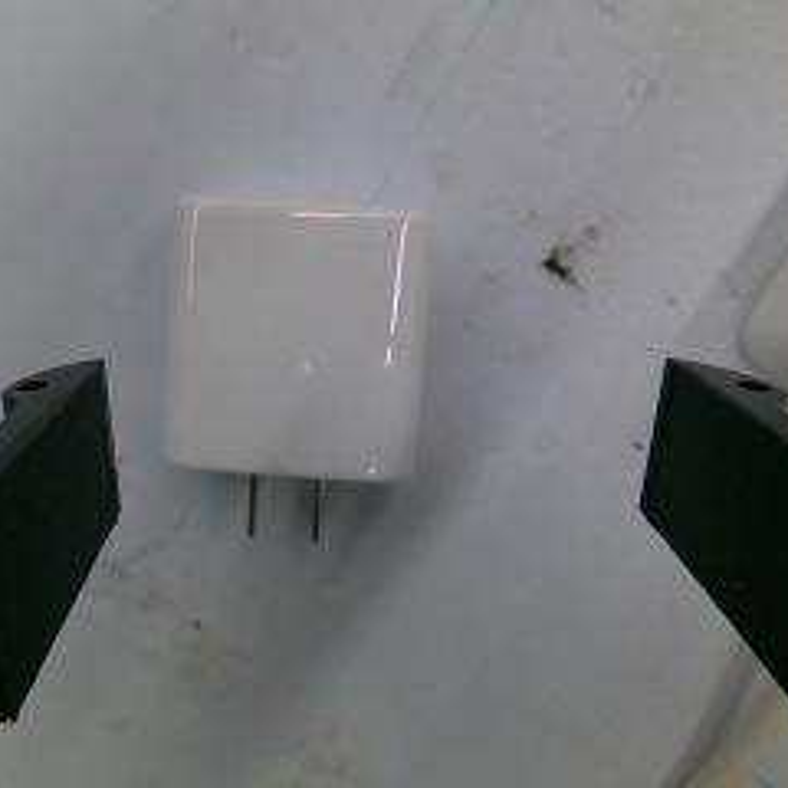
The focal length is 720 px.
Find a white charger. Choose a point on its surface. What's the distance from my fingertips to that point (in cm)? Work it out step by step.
Where the fingertips would meet: pixel (382, 406), depth ≈ 11.2 cm
White charger: pixel (300, 277), depth ≈ 12.6 cm
Ahead = object depth − fingertip depth = 12.6 − 11.2 = 1.4 cm
Right of the fingertips ≈ -1.3 cm
Down from the fingertips ≈ -2.3 cm
Straight-line distance = √(ahead² + right² + down²) = √(1.4² + (-1.3)² + (-2.3)²) = 3.0 cm
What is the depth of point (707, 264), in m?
0.147
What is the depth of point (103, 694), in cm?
15.8
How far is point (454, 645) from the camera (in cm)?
15.6
